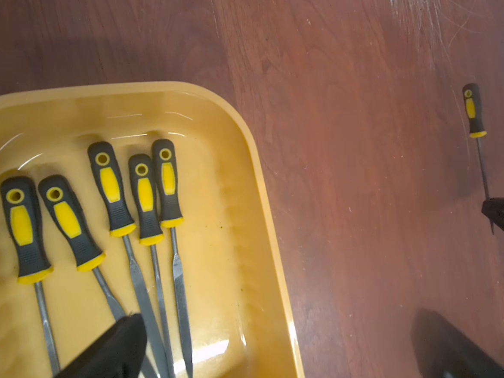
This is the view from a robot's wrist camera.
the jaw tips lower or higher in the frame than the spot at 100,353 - Higher.
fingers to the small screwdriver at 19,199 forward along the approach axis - 3.5 inches.
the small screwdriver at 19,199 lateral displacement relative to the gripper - Left: 6.5 inches.
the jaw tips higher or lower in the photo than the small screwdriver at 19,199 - Lower.
